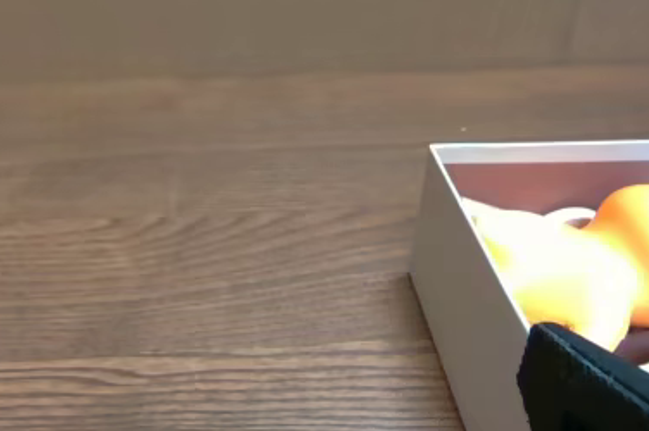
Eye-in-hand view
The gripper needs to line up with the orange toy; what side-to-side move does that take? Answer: 17.8 cm to the right
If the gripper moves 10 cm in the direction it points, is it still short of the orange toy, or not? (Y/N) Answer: Y
